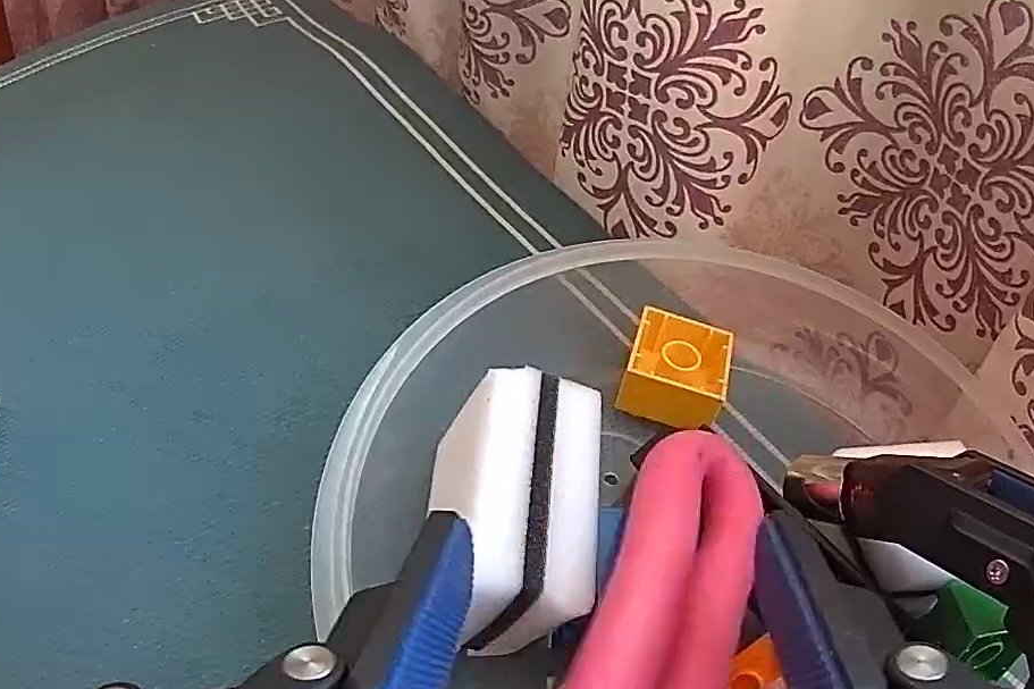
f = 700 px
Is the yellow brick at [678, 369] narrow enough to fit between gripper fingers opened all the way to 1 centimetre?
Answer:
no
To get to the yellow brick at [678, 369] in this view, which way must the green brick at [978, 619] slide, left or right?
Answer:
left
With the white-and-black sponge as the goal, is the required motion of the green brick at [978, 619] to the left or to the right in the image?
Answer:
left
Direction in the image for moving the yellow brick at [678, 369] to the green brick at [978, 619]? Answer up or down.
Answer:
down
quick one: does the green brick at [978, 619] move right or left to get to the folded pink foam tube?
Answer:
left
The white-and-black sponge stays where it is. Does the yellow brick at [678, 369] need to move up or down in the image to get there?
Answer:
down
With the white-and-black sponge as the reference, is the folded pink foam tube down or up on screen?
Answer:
down
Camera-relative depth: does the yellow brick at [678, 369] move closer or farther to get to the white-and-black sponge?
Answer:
closer
